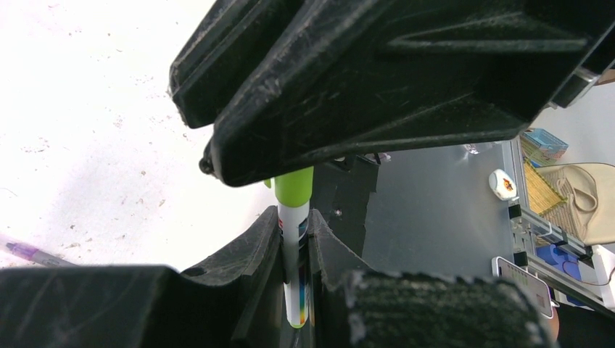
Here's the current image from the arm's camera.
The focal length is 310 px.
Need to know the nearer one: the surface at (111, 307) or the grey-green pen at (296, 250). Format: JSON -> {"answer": "surface at (111, 307)"}
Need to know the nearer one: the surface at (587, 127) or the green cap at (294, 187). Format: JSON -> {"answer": "green cap at (294, 187)"}
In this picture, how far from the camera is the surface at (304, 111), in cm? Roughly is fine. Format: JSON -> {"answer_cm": 5}
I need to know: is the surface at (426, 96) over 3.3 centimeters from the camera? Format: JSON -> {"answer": true}
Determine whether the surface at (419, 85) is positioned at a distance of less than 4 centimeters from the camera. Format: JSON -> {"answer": false}
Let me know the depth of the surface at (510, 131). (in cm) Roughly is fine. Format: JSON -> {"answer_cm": 8}
